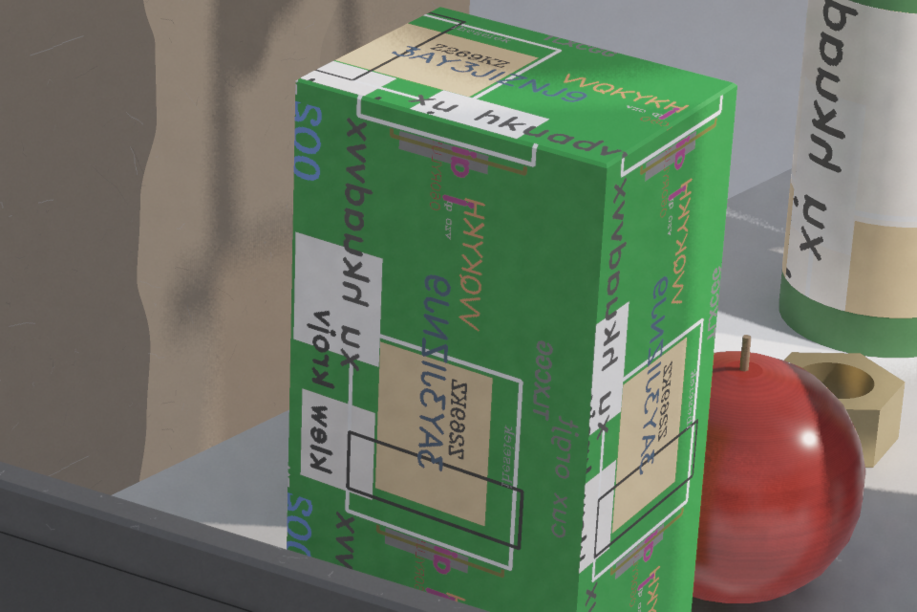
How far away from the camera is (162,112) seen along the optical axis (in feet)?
4.257

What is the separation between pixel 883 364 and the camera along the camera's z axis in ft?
3.264

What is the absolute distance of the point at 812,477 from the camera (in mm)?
820

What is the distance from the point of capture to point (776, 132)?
3188mm

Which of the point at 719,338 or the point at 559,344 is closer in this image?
the point at 559,344

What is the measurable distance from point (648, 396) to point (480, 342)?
47mm

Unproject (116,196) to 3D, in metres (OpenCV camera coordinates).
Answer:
(-0.148, -0.047, 1.292)

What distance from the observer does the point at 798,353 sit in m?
0.954

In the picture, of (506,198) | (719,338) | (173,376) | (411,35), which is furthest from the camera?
(173,376)

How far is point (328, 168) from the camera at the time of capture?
744 millimetres

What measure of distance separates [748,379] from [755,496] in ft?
0.117

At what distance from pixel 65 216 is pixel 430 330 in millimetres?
552

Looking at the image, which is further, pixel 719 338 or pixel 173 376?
pixel 173 376

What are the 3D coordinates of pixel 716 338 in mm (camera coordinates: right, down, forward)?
(87, 11, 1007)

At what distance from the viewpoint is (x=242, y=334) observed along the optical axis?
1.387 m

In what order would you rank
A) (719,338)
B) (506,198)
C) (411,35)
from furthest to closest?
(719,338), (411,35), (506,198)

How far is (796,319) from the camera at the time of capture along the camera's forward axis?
3.322ft

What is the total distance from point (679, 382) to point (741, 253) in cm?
30.6

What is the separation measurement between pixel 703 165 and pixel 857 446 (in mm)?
130

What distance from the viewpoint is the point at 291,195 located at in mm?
1383

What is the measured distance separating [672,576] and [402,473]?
8.4cm

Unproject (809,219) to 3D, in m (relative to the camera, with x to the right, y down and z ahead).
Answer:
(0.116, -0.029, 0.995)

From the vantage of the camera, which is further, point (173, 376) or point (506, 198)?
point (173, 376)
